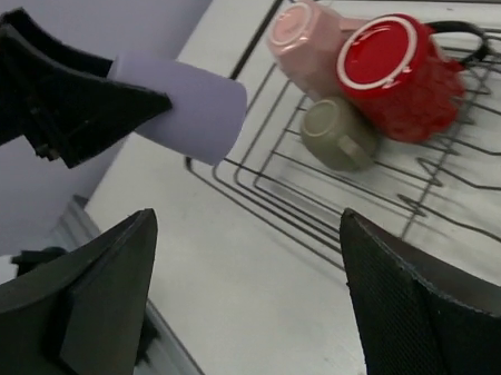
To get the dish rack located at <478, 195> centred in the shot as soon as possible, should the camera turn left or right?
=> Right.
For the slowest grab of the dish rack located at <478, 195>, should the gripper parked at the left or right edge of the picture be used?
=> Left.
